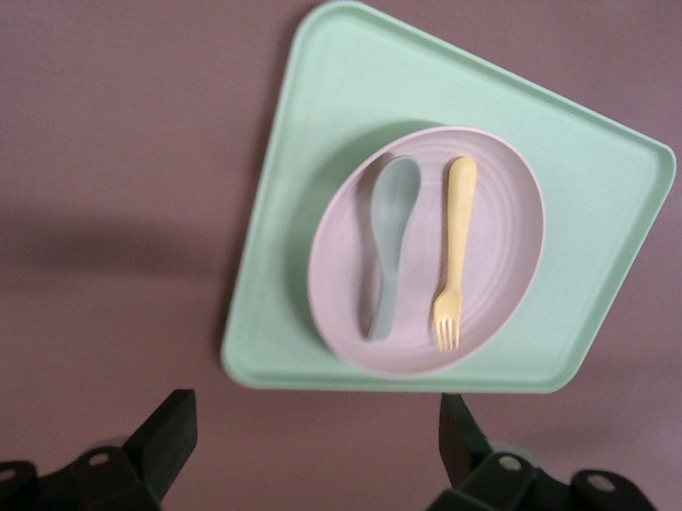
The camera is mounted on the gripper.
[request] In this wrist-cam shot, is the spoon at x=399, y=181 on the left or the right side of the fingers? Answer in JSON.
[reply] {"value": "right"}
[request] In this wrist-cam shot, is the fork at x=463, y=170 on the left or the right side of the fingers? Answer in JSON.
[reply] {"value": "right"}
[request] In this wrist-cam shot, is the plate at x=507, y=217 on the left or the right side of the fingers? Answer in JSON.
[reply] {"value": "right"}
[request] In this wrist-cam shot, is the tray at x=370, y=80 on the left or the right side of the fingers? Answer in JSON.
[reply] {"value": "right"}
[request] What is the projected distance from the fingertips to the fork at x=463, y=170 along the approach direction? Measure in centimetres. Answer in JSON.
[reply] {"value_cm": 13.3}
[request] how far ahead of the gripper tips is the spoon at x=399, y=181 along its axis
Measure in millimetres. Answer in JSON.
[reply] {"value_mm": 112}
